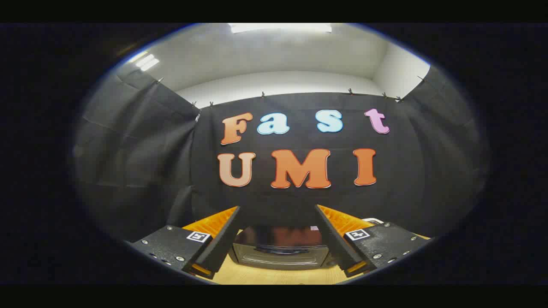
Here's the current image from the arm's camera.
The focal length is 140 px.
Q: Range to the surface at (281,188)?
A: The camera is 789 mm from the surface at (281,188).
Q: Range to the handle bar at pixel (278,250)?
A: The camera is 349 mm from the handle bar at pixel (278,250).
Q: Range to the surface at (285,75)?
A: The camera is 1586 mm from the surface at (285,75).
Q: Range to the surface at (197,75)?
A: The camera is 1544 mm from the surface at (197,75).
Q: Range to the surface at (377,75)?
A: The camera is 1414 mm from the surface at (377,75).
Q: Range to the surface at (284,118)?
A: The camera is 871 mm from the surface at (284,118).
